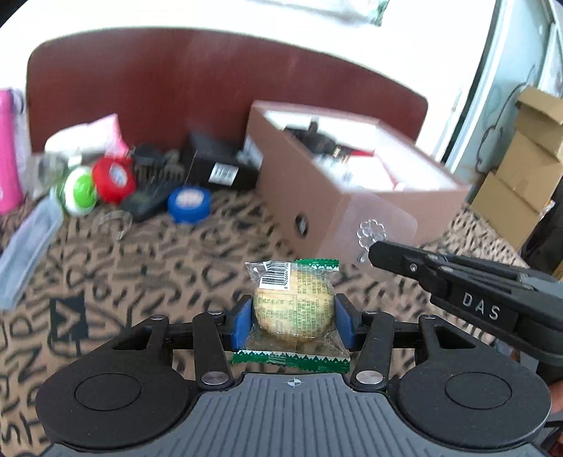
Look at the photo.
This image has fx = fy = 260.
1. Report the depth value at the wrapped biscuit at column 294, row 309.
Roughly 13.4 cm.
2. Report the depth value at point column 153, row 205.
Roughly 29.8 cm.
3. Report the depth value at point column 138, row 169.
Roughly 34.1 cm.
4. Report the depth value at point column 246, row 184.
Roughly 38.8 cm.
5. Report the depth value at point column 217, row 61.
Roughly 32.8 cm.
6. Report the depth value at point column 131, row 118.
Roughly 32.3 cm.
